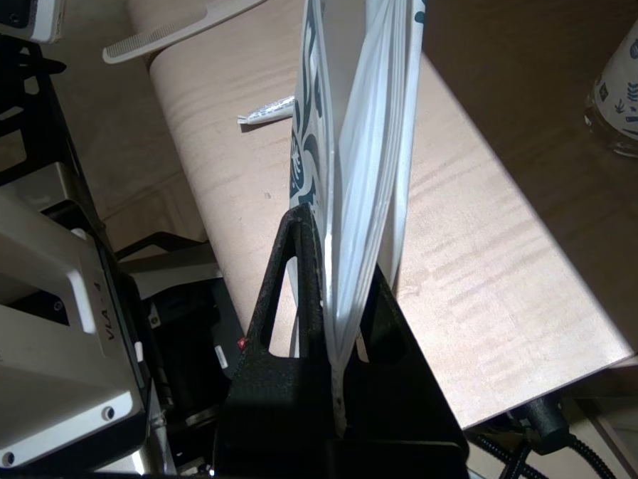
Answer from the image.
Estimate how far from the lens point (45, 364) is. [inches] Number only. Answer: 11.4
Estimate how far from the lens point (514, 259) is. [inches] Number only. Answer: 11.9
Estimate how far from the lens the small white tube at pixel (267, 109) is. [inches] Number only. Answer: 13.7
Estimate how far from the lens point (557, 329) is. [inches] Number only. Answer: 11.3
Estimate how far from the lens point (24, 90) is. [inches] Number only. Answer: 20.9
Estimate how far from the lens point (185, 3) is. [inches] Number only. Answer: 16.2
